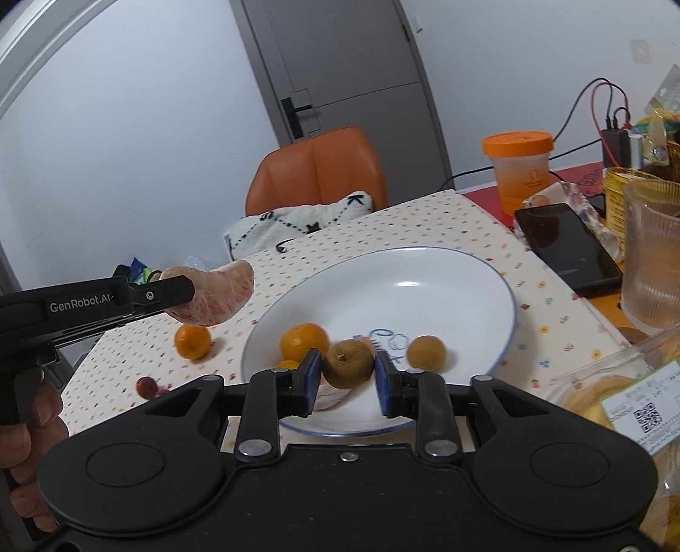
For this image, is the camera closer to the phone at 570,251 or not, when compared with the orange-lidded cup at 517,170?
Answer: yep
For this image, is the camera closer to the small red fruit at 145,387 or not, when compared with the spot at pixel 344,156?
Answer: yep
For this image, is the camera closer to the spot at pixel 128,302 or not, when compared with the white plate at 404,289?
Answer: yep
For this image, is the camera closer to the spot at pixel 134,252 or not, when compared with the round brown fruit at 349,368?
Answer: nope
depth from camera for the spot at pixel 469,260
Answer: about 10.0 inches
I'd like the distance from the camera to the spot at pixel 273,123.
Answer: about 60.0 inches
